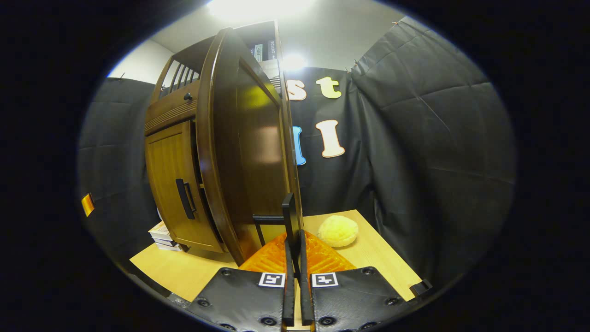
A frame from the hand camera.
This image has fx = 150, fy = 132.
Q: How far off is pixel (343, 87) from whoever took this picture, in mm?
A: 1109 millimeters
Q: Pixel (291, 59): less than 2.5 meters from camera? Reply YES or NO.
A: YES
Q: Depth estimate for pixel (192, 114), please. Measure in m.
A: 0.327 meters
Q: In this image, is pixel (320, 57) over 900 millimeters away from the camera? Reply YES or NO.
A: YES
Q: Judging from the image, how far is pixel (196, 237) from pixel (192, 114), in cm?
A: 48.5 centimeters
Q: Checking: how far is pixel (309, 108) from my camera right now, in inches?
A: 42.6 inches
